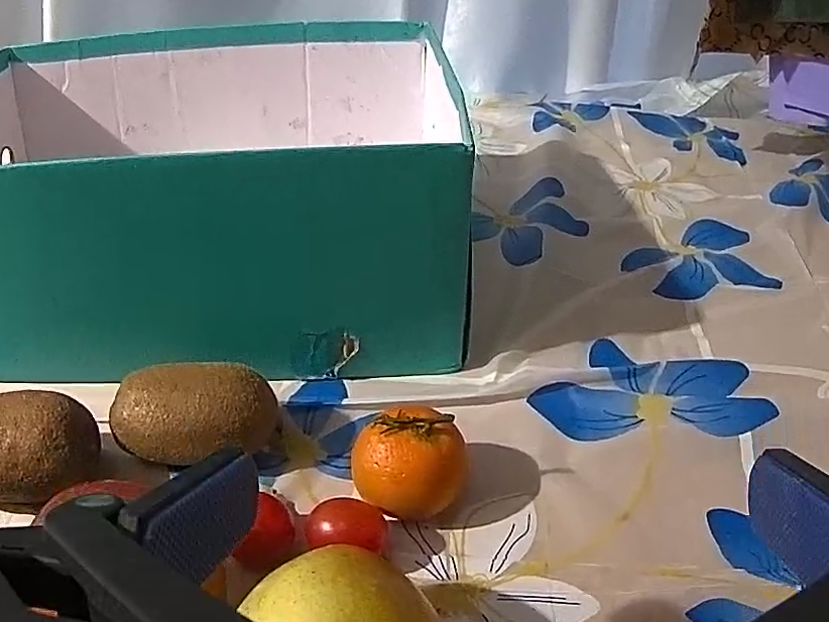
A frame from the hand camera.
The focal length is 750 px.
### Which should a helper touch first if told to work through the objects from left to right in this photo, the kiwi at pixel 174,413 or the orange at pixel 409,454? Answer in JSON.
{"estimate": "the kiwi"}

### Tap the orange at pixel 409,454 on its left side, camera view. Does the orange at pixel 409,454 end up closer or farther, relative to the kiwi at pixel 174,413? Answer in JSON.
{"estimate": "farther"}

